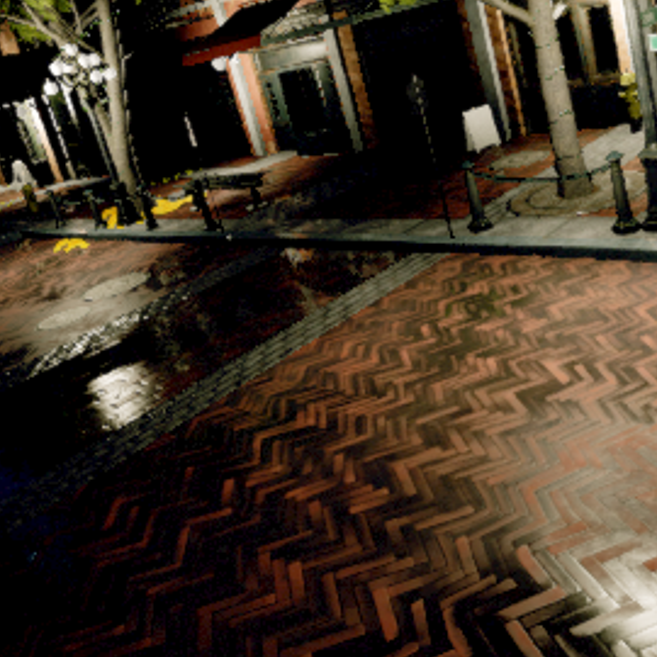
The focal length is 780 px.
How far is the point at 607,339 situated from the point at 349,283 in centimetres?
375

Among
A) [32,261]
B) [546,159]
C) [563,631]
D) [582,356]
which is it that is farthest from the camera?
[32,261]

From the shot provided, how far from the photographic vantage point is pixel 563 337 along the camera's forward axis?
6.51m

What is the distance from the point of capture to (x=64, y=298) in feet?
41.0

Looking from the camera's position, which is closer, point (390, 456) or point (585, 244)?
point (390, 456)

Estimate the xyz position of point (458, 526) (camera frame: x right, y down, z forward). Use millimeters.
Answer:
(780, 1136, 4746)

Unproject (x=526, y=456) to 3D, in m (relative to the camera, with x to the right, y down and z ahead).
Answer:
(1.30, 0.81, 5.16)

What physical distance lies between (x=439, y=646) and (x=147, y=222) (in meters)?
12.2

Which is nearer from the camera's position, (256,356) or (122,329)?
(256,356)

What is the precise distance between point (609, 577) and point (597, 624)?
0.30m

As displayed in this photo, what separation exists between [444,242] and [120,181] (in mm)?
9734

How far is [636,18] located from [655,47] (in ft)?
1.22

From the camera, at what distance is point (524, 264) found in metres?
8.28

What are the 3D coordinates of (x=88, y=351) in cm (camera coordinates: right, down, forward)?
(-280, 21, 970)

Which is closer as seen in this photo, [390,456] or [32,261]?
[390,456]

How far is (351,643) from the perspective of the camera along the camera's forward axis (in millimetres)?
4208

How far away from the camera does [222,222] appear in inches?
547

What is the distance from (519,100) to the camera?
545 inches

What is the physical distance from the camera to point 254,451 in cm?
628

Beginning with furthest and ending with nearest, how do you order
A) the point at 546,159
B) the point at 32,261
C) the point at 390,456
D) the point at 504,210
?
1. the point at 32,261
2. the point at 546,159
3. the point at 504,210
4. the point at 390,456

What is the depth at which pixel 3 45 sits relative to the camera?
26.0 metres

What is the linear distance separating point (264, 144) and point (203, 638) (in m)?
17.3

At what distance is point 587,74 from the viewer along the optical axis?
41.4 feet
